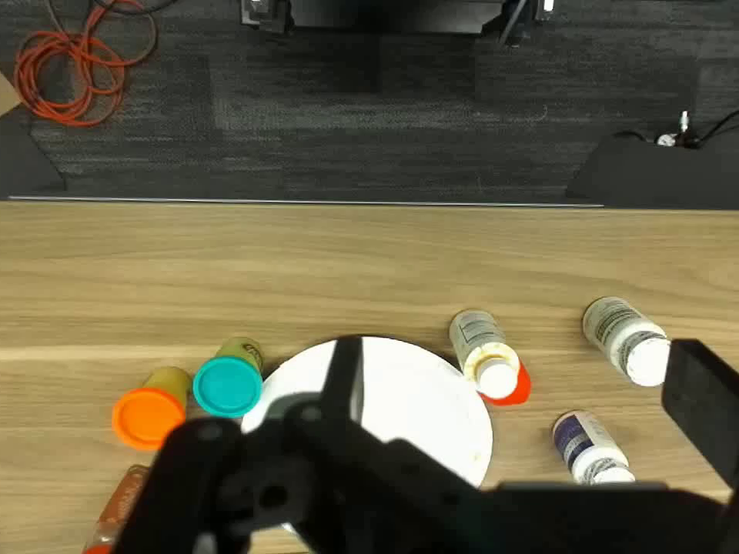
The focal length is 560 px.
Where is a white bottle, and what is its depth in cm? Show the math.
Pixel: (620, 335)
Endpoints: (610, 363), (646, 317)
Apparent size = sqrt((646 - 610)^2 + (363 - 317)^2) = 58 px
Physical size: about 4.5 cm
Depth = focal length * physical size / apparent size = 560 * 4.5 / 58 = 43.4 cm
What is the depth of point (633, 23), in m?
1.449
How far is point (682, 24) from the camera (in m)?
1.459
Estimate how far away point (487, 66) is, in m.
1.452
